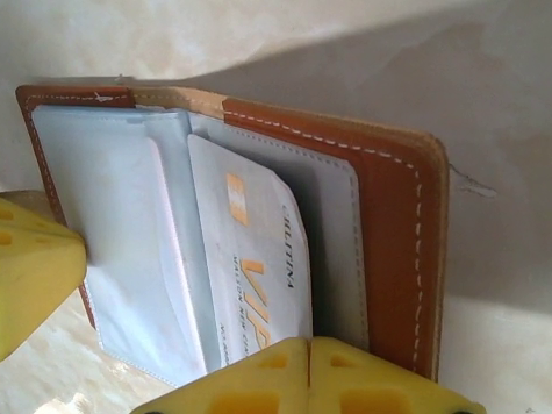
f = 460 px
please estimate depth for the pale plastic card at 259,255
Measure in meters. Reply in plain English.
The pale plastic card at 259,255 has a depth from the camera of 0.104 meters.

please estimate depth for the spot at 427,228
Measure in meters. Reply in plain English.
The spot at 427,228 has a depth from the camera of 0.072 meters.

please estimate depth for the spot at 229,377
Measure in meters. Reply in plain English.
The spot at 229,377 has a depth from the camera of 0.075 meters.

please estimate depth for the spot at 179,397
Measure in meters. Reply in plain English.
The spot at 179,397 has a depth from the camera of 0.070 meters.

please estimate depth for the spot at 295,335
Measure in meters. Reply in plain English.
The spot at 295,335 has a depth from the camera of 0.100 meters.

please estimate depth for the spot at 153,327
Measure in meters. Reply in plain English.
The spot at 153,327 has a depth from the camera of 0.157 meters.

